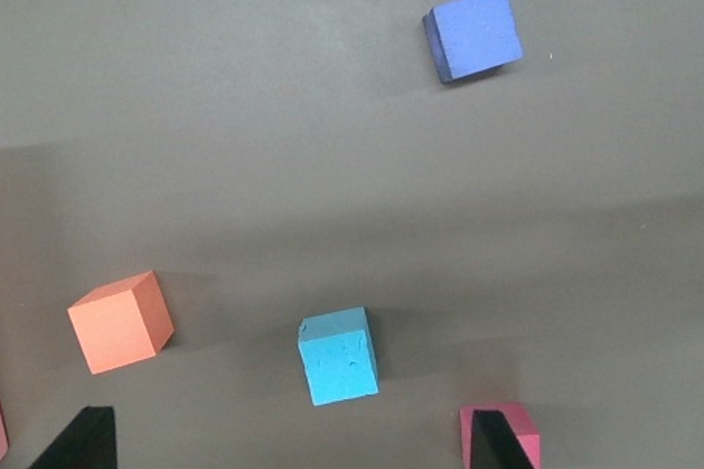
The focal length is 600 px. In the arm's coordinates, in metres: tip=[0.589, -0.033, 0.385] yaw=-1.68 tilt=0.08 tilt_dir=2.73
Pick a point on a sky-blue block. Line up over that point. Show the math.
Sky-blue block: at (334, 340)
Spot straight below the gripper: (333, 193)
Gap right in the image ≈ 0.000 m
Gap up in the image ≈ -0.115 m
Image right, in the arm's axes = (cos(yaw), sin(yaw)) = (cos(-1.68), sin(-1.68)) = (-0.109, -0.994)
Image up, in the arm's axes = (-sin(yaw), cos(yaw)) = (0.994, -0.109)
Move = gap right × image right + gap up × image up = 0.000 × (-0.109, -0.994) + (-0.115) × (0.994, -0.109) = (-0.114, 0.013) m
Goal = tip + move = (0.589, -0.033) + (-0.114, 0.013) = (0.475, -0.020) m
Distance to move = √((-0.114)² + 0.013²) = 0.115 m
Already lined up (within 0.02 m)? 0.115 ≥ 0.02, so no
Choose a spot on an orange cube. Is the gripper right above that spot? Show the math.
Orange cube: at (123, 325)
Spot straight below the gripper: (333, 193)
Gap right in the image ≈ -0.178 m
Gap up in the image ≈ -0.101 m
Image right, in the arm's axes = (cos(yaw), sin(yaw)) = (cos(-1.68), sin(-1.68)) = (-0.109, -0.994)
Image up, in the arm's axes = (-sin(yaw), cos(yaw)) = (0.994, -0.109)
Move = gap right × image right + gap up × image up = -0.178 × (-0.109, -0.994) + (-0.101) × (0.994, -0.109) = (-0.081, 0.188) m
Goal = tip + move = (0.589, -0.033) + (-0.081, 0.188) = (0.508, 0.155) m
Distance to move = √((-0.081)² + 0.188²) = 0.205 m
Lined up (within 0.02 m)? 0.205 ≥ 0.02, so no
